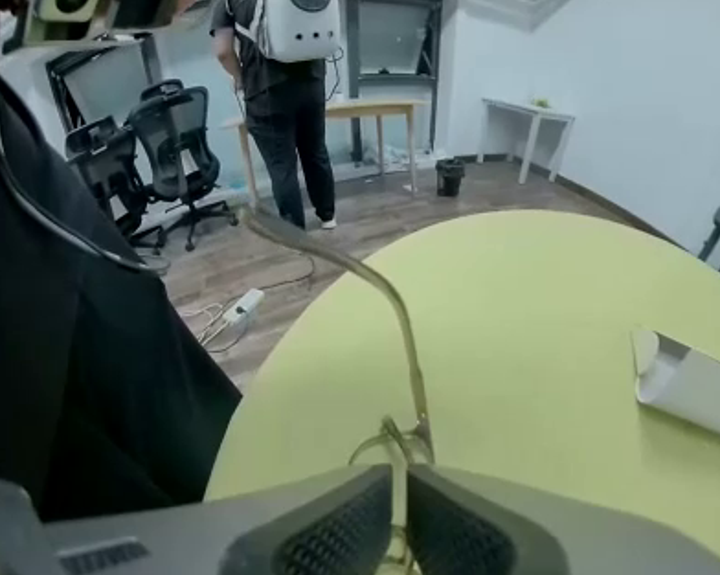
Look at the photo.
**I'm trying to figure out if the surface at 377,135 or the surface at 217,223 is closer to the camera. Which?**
The surface at 217,223

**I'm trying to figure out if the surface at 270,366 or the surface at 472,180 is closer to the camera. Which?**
The surface at 270,366

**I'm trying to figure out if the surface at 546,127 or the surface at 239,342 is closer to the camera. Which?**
The surface at 239,342

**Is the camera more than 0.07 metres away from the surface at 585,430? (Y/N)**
Y

